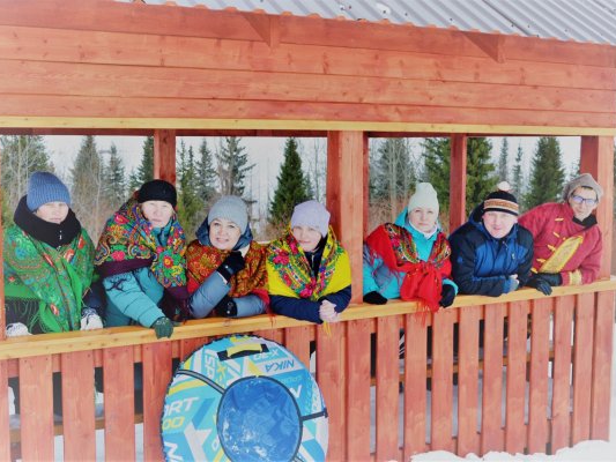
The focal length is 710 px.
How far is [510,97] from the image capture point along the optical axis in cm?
503

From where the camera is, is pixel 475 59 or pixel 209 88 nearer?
pixel 209 88

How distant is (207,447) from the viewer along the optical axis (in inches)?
157

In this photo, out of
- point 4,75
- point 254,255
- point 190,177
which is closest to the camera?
point 4,75

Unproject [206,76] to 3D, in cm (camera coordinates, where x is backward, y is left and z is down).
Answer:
(-410, 59, -89)

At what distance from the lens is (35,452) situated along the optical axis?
387 cm

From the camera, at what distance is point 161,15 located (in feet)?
13.0

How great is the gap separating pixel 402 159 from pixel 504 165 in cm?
779

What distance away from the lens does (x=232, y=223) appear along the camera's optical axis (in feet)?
13.9

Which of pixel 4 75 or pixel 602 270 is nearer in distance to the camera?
pixel 4 75

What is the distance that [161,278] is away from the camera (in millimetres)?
4115

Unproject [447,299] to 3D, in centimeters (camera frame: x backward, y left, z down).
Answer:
(-478, -94, 46)

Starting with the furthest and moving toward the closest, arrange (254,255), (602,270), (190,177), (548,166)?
(548,166)
(190,177)
(602,270)
(254,255)

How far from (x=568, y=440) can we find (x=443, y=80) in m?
3.01

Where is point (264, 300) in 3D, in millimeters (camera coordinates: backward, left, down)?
(-4415, 274, 436)

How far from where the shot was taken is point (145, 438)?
4116mm

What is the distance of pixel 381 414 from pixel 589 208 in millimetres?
2211

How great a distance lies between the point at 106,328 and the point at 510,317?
9.49 feet

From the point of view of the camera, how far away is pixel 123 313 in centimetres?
417

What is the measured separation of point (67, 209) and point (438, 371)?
272 centimetres

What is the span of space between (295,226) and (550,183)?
2898 cm

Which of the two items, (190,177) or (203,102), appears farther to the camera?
(190,177)

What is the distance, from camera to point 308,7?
3.78m
